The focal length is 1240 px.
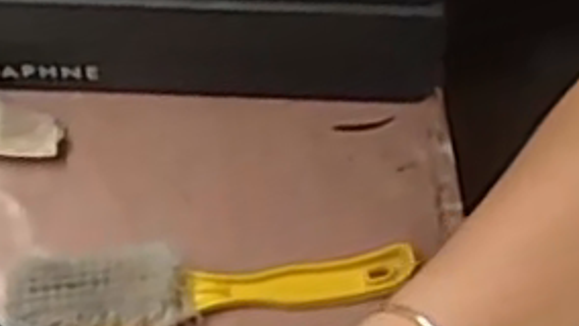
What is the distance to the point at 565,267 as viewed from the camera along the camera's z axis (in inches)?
16.99

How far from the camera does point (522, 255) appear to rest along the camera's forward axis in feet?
1.43

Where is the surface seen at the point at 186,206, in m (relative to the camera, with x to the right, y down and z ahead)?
(-0.061, 0.026, 0.742)

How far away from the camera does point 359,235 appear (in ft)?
2.42

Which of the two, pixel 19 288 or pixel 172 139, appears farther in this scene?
pixel 172 139

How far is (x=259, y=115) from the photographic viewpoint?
2.584ft

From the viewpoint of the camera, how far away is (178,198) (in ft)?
2.44

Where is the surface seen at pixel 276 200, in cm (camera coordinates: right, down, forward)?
(-0.8, 2.3, 74.9)

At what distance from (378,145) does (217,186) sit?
10.6cm

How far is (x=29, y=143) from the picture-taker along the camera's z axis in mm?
751

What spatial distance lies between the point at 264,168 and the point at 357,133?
6.6cm

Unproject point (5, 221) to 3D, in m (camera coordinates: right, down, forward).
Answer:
(-0.170, 0.035, 0.746)

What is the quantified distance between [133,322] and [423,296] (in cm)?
27.8

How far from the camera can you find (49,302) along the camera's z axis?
0.68 metres

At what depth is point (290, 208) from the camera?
29.37 inches

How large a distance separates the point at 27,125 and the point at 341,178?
19.4cm

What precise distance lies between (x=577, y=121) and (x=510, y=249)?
55 millimetres

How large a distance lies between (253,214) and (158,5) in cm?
13.6

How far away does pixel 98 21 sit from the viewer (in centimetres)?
72.8
